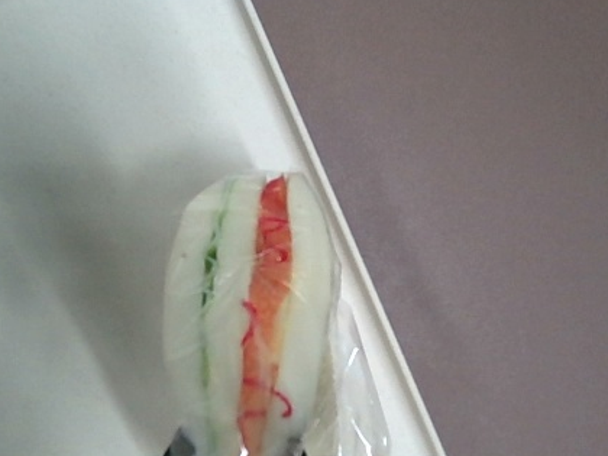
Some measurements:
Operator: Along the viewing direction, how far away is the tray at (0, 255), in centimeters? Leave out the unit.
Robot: 24.2
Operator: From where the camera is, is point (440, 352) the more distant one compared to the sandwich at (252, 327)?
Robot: yes
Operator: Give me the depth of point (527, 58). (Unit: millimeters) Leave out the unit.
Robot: 264
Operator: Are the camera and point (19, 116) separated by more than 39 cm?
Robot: no
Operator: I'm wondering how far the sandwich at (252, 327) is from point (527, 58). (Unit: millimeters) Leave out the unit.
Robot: 195
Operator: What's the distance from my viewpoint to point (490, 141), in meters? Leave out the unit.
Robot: 0.264
